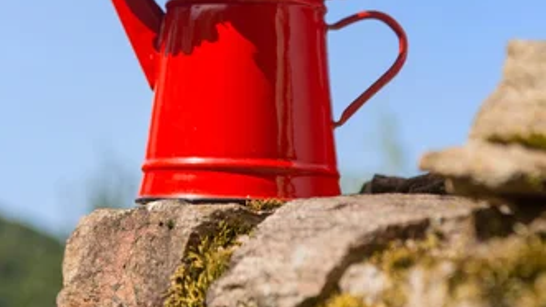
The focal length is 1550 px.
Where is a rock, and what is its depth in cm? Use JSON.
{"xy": [320, 248], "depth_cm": 70.8}
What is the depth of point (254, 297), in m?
0.718
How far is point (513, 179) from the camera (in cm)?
64.4
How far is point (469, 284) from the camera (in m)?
0.648
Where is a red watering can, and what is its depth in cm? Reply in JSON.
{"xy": [268, 61], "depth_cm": 84.3}
